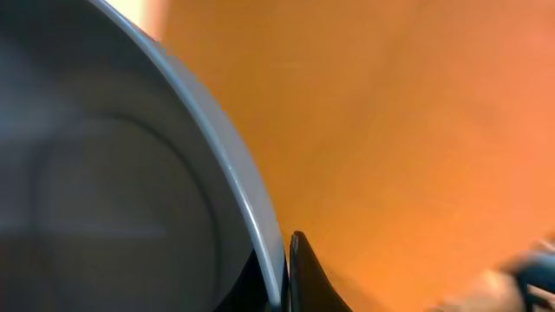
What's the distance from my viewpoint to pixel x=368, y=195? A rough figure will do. 53 centimetres, roughly.
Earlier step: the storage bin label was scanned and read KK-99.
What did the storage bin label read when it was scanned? The storage bin label read KK-99.
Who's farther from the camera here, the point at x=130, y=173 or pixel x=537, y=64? Looks like pixel x=537, y=64.
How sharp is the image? Very blurry overall.
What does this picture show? A blurry close-up of a dark, rounded object with a pale rim on the left, in front of an orange surface, with dark pointed shapes at the bottom edge.
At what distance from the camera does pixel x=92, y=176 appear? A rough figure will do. Close to 14 centimetres.
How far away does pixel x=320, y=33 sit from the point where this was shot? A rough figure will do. It's about 44 centimetres away.
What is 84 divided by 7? 84 divided by 7 is 12.
